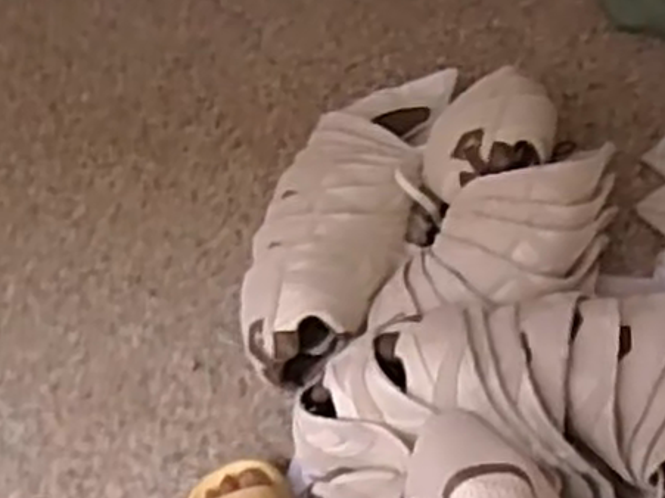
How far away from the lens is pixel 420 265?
1011 millimetres

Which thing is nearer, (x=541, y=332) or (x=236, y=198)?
(x=541, y=332)

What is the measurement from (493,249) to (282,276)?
20.2 cm

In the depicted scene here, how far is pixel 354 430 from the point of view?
85.9cm

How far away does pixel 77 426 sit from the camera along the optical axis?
3.542ft

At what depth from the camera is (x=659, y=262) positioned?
104.5 centimetres

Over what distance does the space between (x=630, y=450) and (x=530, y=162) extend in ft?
1.080

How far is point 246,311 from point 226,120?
0.380m

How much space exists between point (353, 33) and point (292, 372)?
599 mm

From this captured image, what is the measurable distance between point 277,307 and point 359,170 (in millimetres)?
185

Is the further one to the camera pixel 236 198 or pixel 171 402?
pixel 236 198

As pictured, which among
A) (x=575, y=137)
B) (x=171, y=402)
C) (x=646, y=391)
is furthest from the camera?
(x=575, y=137)

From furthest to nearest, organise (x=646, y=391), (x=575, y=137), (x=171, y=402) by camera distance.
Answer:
(x=575, y=137) > (x=171, y=402) > (x=646, y=391)

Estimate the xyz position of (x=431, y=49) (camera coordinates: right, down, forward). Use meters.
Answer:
(0.134, -0.270, 1.382)

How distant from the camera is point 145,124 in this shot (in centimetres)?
134.3

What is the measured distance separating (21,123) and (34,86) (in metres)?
0.073

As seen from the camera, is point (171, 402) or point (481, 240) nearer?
point (481, 240)

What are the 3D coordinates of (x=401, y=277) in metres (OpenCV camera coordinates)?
(0.068, 0.027, 1.008)

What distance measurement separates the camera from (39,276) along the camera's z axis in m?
1.210

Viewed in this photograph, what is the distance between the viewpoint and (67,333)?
1.151 m

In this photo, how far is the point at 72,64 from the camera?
4.796ft

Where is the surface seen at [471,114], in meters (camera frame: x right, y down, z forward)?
(0.142, -0.138, 1.047)

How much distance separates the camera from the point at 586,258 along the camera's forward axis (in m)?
1.007
